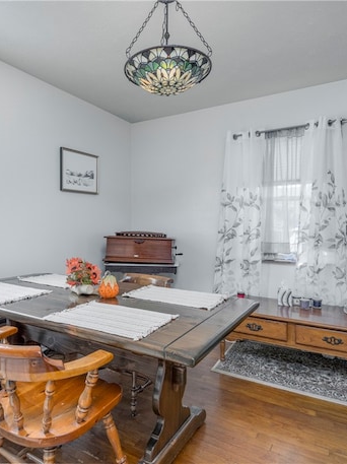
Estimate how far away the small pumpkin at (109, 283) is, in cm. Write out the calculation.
Edges: (108, 271), (108, 299)
True span ≈ 17.6 cm
Apparent span = 299 - 271 = 28 px
Focal length ≈ 320 px
Distance from the camera = focal length * true span / apparent span = 320 * 17.6 / 28 = 201.1 cm
